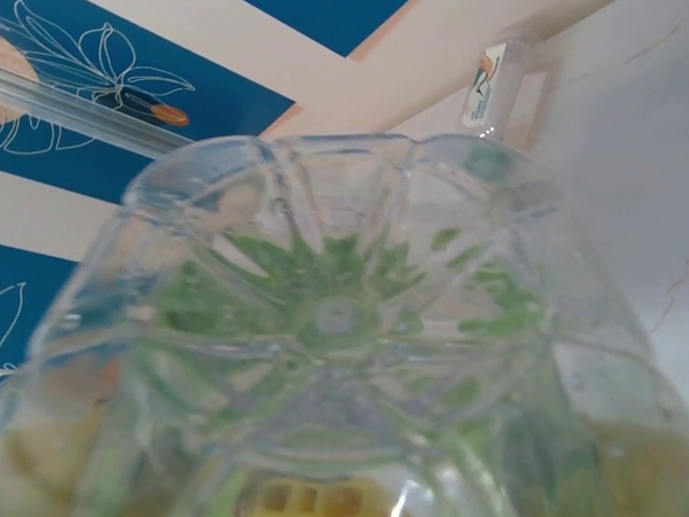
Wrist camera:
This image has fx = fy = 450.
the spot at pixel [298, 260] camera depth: 22.6 cm
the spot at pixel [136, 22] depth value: 51.5 cm
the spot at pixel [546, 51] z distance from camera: 43.8 cm
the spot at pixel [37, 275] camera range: 66.6 cm
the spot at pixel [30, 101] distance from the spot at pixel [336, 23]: 51.9 cm
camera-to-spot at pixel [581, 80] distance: 39.5 cm
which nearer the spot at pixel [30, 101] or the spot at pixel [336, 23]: The spot at pixel [336, 23]
